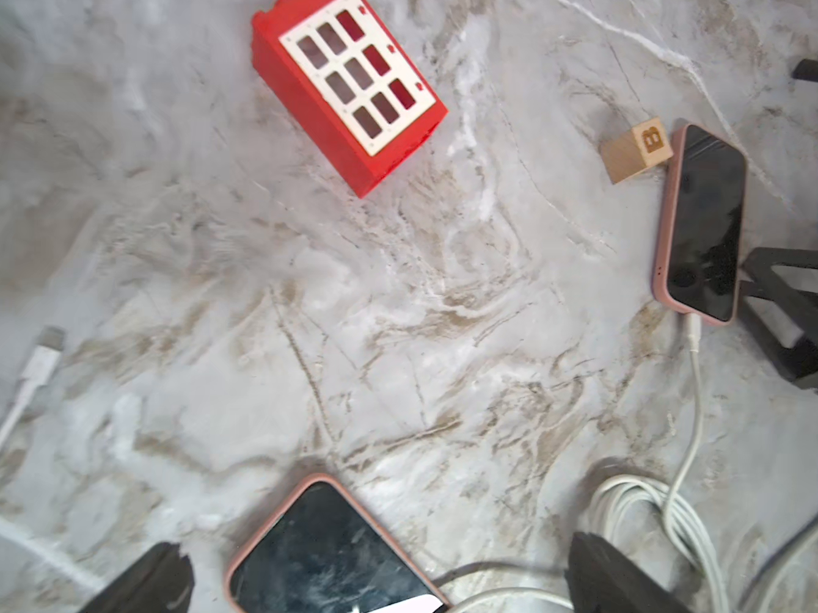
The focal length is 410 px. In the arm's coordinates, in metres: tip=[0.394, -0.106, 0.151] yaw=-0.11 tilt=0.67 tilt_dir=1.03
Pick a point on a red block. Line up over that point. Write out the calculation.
Red block: at (331, 61)
Spot straight below the gripper: (299, 459)
Gap right in the picture ≈ 0.006 m
Gap up in the picture ≈ 0.198 m
Picture right, in the arm's axes = (cos(yaw), sin(yaw)) = (cos(-0.11), sin(-0.11)) = (0.994, -0.110)
Picture up, in the arm's axes = (-sin(yaw), cos(yaw)) = (0.110, 0.994)
Move = gap right × picture right + gap up × picture up = 0.006 × (0.994, -0.110) + 0.198 × (0.110, 0.994) = (0.028, 0.196) m
New position = tip + move = (0.394, -0.106) + (0.028, 0.196) = (0.422, 0.090) m
Distance to move = √(0.028² + 0.196²) = 0.198 m
Lined up already (within 0.02 m)? 0.198 ≥ 0.02, so no
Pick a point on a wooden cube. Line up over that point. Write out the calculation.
Wooden cube: at (636, 150)
Spot straight below the gripper: (299, 459)
Gap right in the picture ≈ 0.228 m
Gap up in the picture ≈ 0.193 m
Picture right, in the arm's axes = (cos(yaw), sin(yaw)) = (cos(-0.11), sin(-0.11)) = (0.994, -0.110)
Picture up, in the arm's axes = (-sin(yaw), cos(yaw)) = (0.110, 0.994)
Move = gap right × picture right + gap up × picture up = 0.228 × (0.994, -0.110) + 0.193 × (0.110, 0.994) = (0.248, 0.167) m
New position = tip + move = (0.394, -0.106) + (0.248, 0.167) = (0.642, 0.061) m
Distance to move = √(0.248² + 0.167²) = 0.299 m
Lined up already (within 0.02 m)? 0.299 ≥ 0.02, so no
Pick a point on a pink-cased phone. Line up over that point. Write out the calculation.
Pink-cased phone: at (314, 478)
Spot straight below the gripper: (299, 459)
Gap right in the picture ≈ 0.007 m
Gap up in the picture ≈ -0.007 m
Picture right, in the arm's axes = (cos(yaw), sin(yaw)) = (cos(-0.11), sin(-0.11)) = (0.994, -0.110)
Picture up, in the arm's axes = (-sin(yaw), cos(yaw)) = (0.110, 0.994)
Move = gap right × picture right + gap up × picture up = 0.007 × (0.994, -0.110) + (-0.007) × (0.110, 0.994) = (0.006, -0.008) m
New position = tip + move = (0.394, -0.106) + (0.006, -0.008) = (0.400, -0.114) m
Distance to move = √(0.006² + (-0.008)²) = 0.010 m
Lined up already (within 0.02 m)? 0.010 < 0.02, so yes
